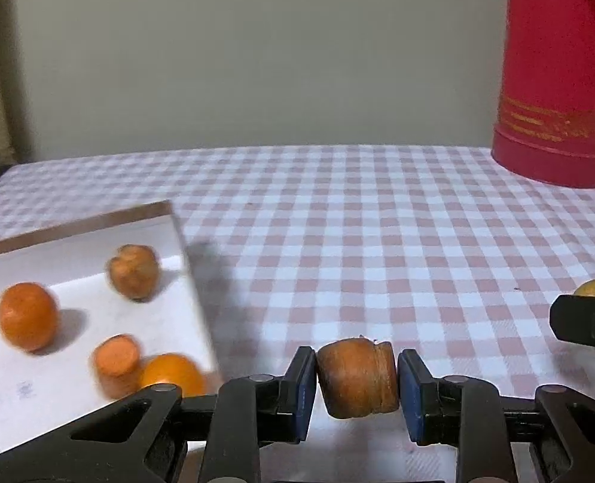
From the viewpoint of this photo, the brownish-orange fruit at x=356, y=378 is 13.1 cm away.
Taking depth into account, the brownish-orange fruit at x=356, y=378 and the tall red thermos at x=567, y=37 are 39.1 cm apart.
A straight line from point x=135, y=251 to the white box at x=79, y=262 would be 6.0 cm long.
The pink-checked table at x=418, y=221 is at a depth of 35.0 cm.
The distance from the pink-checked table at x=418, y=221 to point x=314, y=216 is 8.5 cm.
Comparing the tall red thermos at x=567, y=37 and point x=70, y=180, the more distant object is point x=70, y=180.
